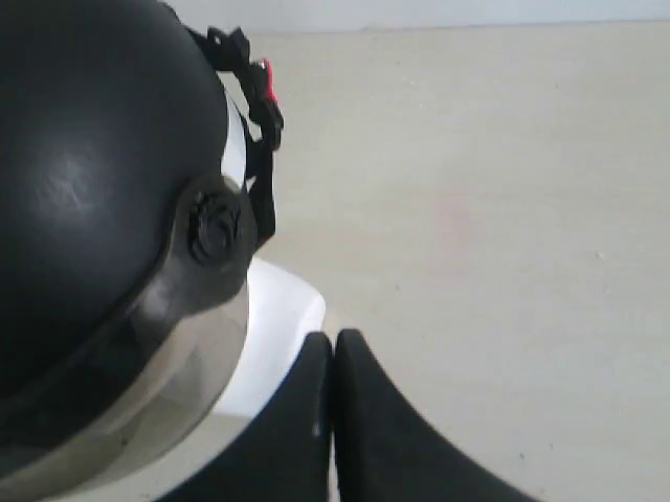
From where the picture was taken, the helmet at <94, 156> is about 18 centimeters away.
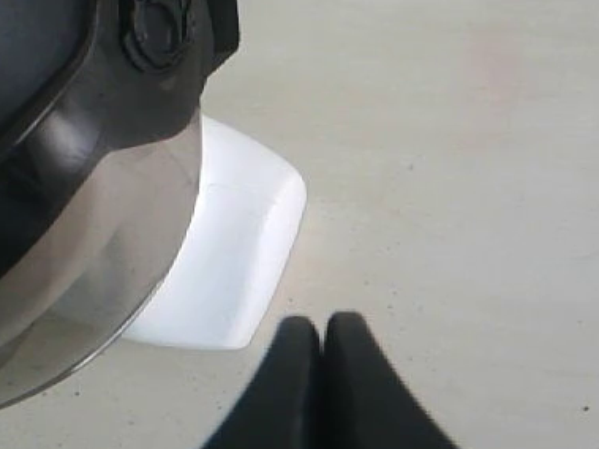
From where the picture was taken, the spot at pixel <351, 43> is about 57 centimeters away.
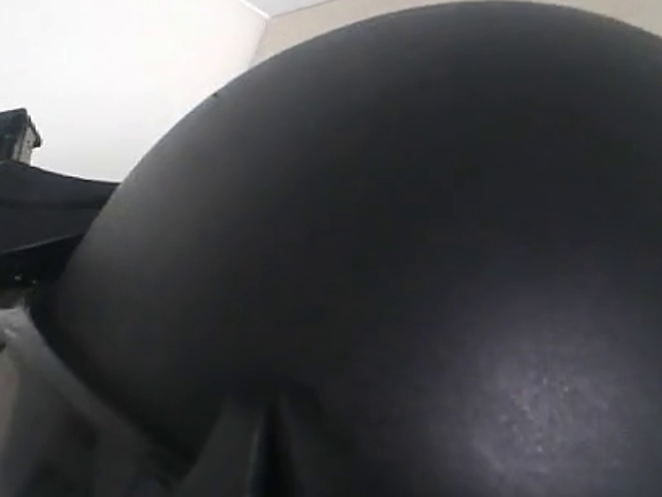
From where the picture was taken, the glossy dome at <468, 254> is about 11 centimeters away.
